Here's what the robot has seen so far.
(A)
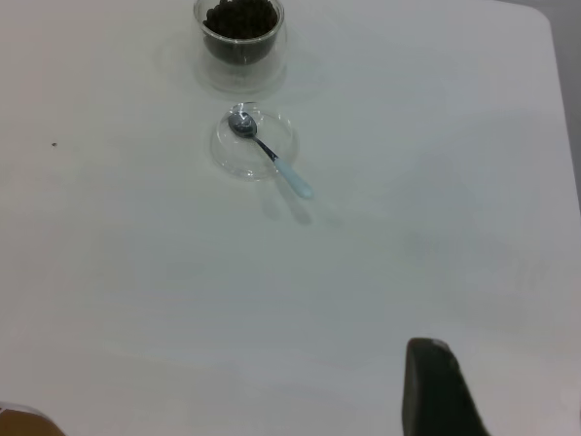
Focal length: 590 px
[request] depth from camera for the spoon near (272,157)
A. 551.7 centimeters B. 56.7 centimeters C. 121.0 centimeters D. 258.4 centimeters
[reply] B
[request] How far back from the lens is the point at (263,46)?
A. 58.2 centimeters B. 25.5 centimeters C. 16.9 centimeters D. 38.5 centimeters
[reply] A
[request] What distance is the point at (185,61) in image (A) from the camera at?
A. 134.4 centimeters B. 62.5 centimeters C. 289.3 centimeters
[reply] B
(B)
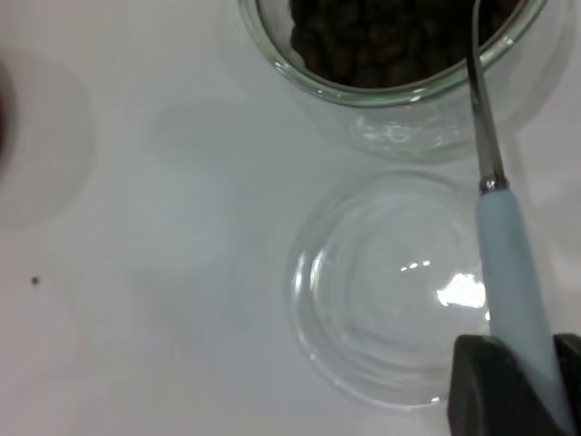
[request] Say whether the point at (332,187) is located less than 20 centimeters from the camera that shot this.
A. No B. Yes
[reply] A
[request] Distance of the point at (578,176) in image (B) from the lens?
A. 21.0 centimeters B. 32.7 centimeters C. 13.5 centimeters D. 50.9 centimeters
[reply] A
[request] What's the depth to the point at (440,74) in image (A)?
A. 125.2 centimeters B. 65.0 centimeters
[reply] B
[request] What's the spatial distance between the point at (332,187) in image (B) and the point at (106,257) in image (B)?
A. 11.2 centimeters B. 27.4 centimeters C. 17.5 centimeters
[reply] A
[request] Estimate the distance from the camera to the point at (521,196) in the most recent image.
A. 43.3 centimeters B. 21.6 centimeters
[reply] B
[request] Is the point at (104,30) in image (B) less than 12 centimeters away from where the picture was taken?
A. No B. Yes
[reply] A
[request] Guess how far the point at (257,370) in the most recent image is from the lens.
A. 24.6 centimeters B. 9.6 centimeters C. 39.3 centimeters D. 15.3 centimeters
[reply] A
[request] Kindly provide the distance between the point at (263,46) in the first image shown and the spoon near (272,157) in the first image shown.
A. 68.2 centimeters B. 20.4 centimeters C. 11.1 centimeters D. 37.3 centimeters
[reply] C
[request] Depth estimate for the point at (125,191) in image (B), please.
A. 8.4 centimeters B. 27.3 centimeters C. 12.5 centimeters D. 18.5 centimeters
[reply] B
